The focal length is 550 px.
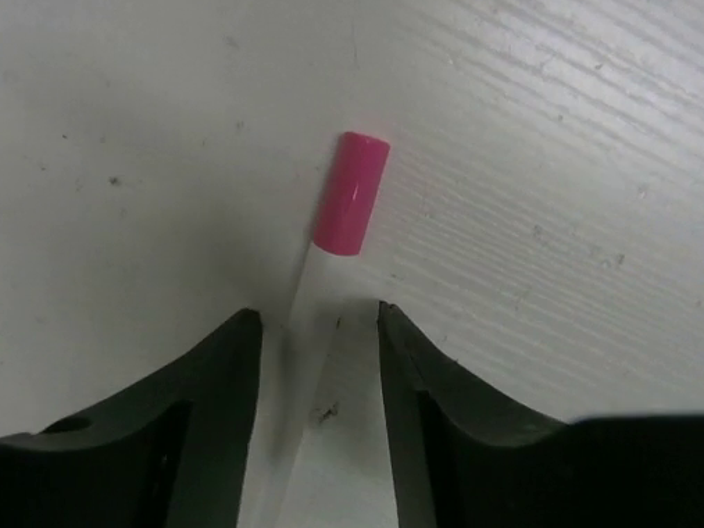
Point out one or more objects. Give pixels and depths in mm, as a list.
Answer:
- pink-capped pen (325, 271): 150 mm

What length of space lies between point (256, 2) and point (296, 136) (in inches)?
1.38

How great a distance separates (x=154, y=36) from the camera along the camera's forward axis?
138mm

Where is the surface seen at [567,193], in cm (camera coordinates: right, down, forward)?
(5.6, -1.8, 14.4)

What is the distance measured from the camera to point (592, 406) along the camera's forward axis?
0.513ft

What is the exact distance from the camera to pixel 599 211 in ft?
0.474

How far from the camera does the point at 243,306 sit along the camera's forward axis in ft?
0.504

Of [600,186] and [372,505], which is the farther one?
[372,505]

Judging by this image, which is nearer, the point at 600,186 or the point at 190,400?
the point at 190,400

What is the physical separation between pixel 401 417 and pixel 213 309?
0.251 feet

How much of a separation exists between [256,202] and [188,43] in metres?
0.044

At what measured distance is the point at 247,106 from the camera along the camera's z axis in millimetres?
141

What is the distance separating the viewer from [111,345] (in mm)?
157

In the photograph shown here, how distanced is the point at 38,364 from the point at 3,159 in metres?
0.060

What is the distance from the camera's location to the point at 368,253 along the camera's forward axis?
14.9 centimetres

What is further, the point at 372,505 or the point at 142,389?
the point at 372,505

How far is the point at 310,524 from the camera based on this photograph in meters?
0.168

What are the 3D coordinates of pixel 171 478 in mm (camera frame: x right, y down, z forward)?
(-23, 28, 71)
